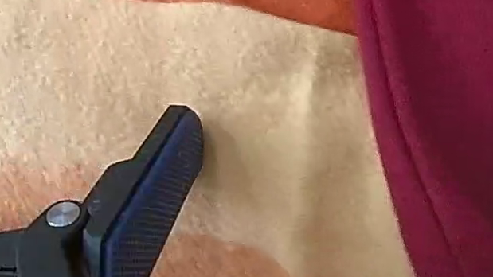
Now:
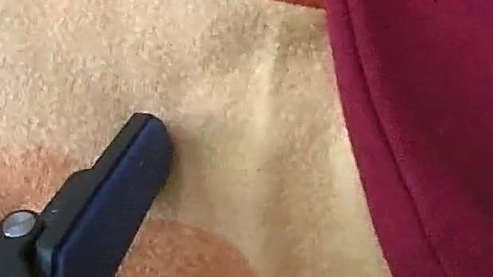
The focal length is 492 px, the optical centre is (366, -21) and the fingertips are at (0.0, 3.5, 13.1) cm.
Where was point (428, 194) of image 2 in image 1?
[450, 209]
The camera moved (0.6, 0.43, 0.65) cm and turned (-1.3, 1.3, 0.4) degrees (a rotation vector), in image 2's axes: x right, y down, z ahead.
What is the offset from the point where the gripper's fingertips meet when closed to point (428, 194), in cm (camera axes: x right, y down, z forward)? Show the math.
In image 1: (450, 209)
Lens distortion: too large to triangulate
Depth ≈ 10.1 cm
Right of the camera ≈ 1.4 cm
Down from the camera ≈ 4.8 cm
Offset = (right, down, depth) - fingertips = (1.4, 4.8, 10.1) - (0.0, 3.5, 13.1) = (1.4, 1.3, -3.0) cm
Is that point where the fingertips would close? maybe
